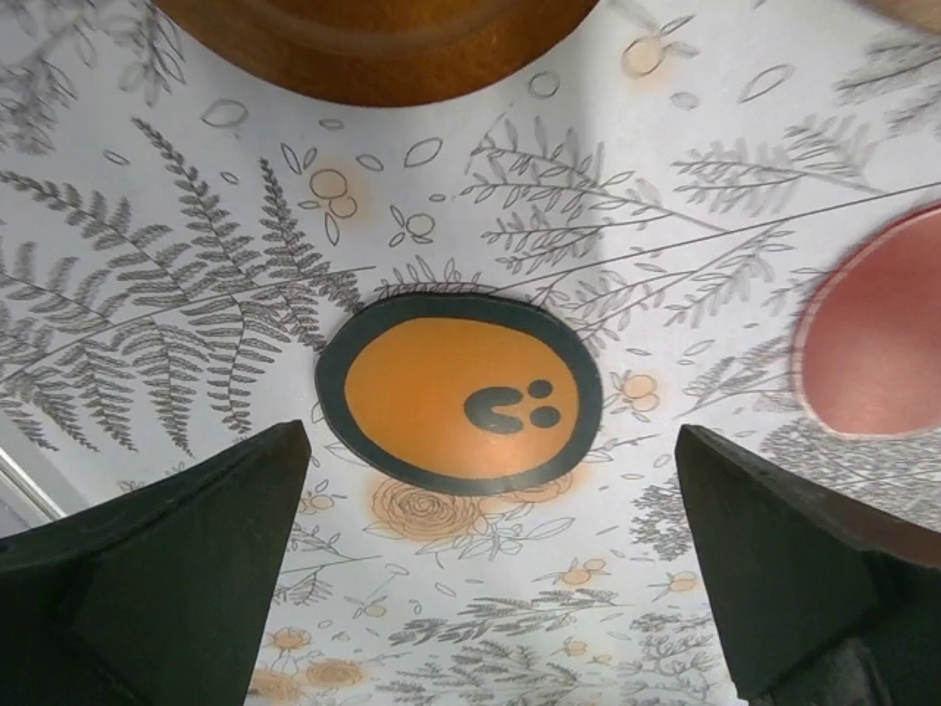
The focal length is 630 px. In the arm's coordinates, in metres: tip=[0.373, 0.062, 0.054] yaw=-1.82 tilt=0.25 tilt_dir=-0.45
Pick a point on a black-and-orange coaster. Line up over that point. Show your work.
Black-and-orange coaster: at (455, 375)
Spot straight below the gripper: (483, 339)
Offset right in the picture ≈ -0.008 m
Offset up in the picture ≈ -0.013 m
Picture right, in the arm's axes = (cos(yaw), sin(yaw)) = (cos(-1.82), sin(-1.82)) = (-0.247, -0.969)
Picture up, in the arm's axes = (-sin(yaw), cos(yaw)) = (0.969, -0.247)
Move = offset right × picture right + offset up × picture up = -0.008 × (-0.247, -0.969) + (-0.013) × (0.969, -0.247) = (-0.011, 0.011) m
Goal = tip + move = (0.373, 0.062) + (-0.011, 0.011) = (0.362, 0.073) m
Distance to move = √((-0.011)² + 0.011²) = 0.016 m
Lined up to begin with (within 0.02 m)? 0.016 < 0.02, so yes
